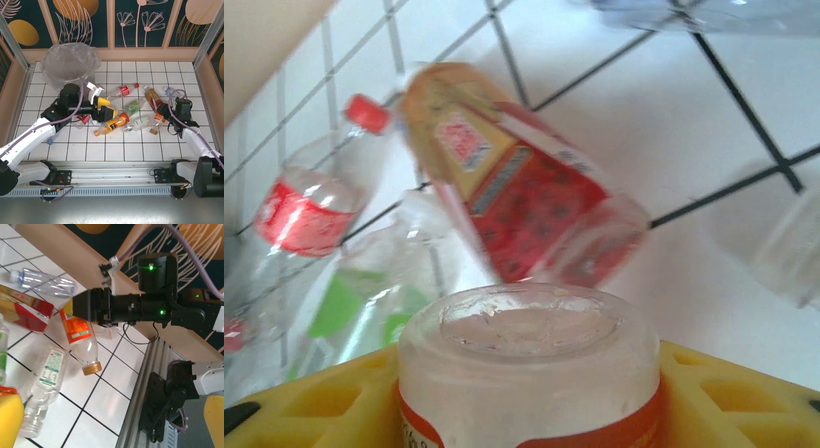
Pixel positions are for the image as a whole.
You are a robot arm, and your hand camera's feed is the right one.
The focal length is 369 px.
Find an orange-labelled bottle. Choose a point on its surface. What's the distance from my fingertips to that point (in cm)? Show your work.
Where the fingertips would meet: at (530, 363), depth: about 9.3 cm
Orange-labelled bottle: at (528, 359), depth: about 6.6 cm
Ahead = object depth - fingertip depth = 6.6 - 9.3 = -2.7 cm
Right of the fingertips: about -0.1 cm
Down from the fingertips: about -1.1 cm
Straight-line distance = sqrt(ahead^2 + right^2 + down^2) = sqrt((-2.7)^2 + (-0.1)^2 + (-1.1)^2) = 2.9 cm
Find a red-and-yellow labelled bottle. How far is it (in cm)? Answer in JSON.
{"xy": [512, 187], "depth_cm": 14.7}
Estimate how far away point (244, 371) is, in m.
0.354
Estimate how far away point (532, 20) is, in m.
0.250
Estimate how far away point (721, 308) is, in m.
0.156
